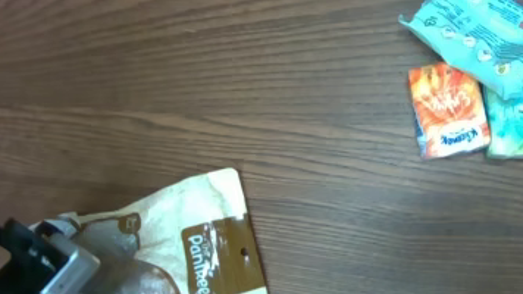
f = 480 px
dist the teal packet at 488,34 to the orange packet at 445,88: 51 millimeters
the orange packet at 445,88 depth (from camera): 381 millimeters
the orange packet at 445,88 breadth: 52 millimeters
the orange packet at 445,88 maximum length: 75 millimeters
